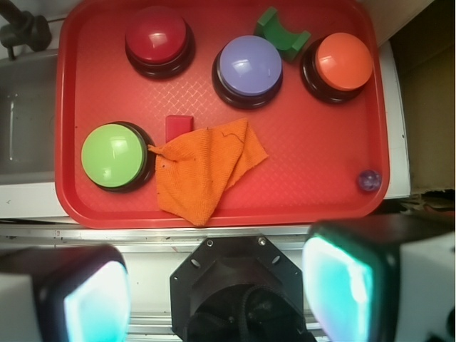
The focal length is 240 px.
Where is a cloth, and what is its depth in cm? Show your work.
Location: (205, 169)
Endpoints: (157, 192), (267, 153)
Size in pixels = sqrt((267 - 157)^2 + (192 - 153)^2) = 117 px
Physical size: about 14.6 cm
Depth = focal length * physical size / size in pixels = 240 * 14.6 / 117 = 29.9 cm
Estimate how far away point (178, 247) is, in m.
0.30
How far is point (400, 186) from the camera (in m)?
0.30
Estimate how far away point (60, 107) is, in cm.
29.1
